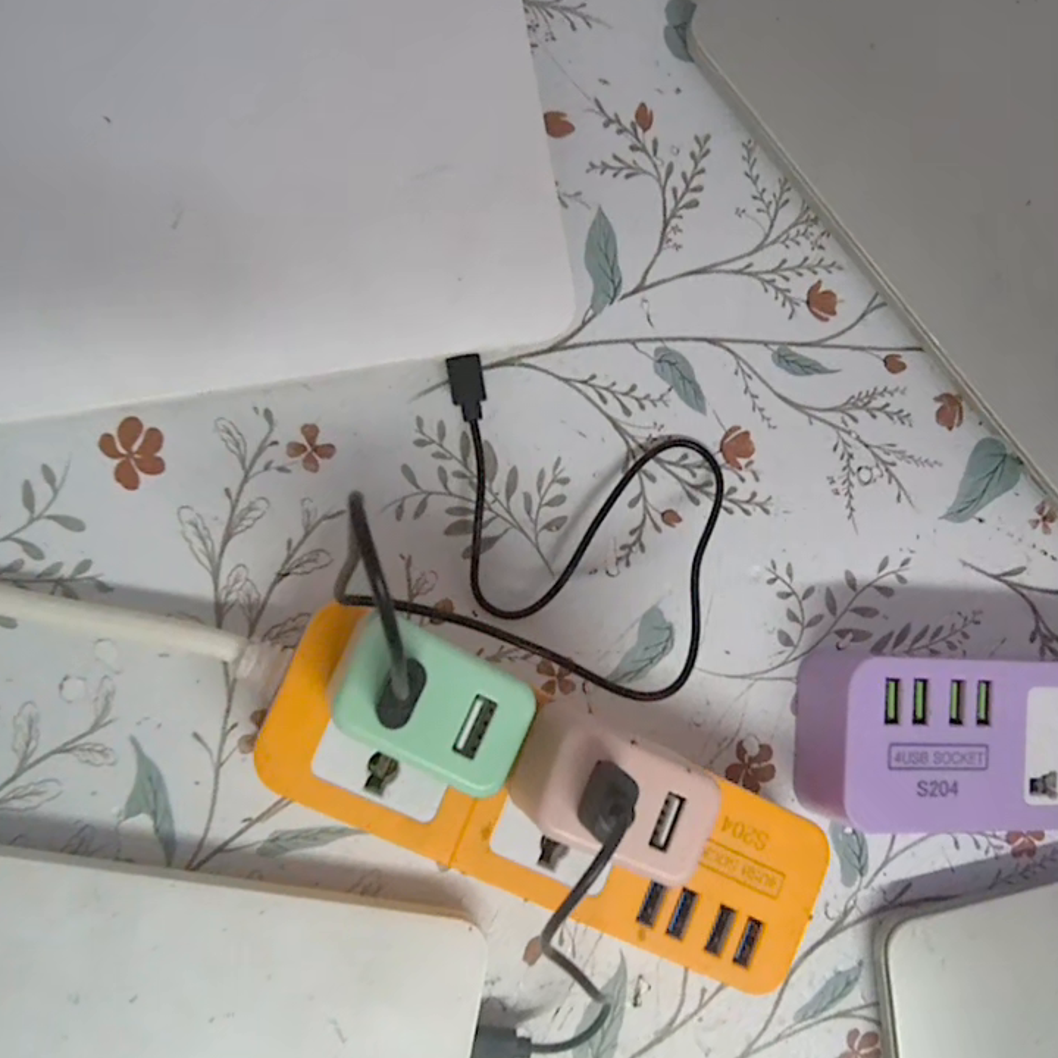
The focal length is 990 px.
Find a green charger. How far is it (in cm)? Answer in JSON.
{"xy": [437, 714], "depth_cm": 20.7}
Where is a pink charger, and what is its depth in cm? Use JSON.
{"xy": [670, 791], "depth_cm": 21.8}
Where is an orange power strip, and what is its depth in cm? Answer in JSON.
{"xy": [282, 744], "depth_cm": 24.0}
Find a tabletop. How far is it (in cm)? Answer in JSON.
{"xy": [792, 384], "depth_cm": 30.2}
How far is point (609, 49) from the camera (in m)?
0.287
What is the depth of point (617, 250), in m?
0.288
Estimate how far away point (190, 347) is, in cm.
24.6
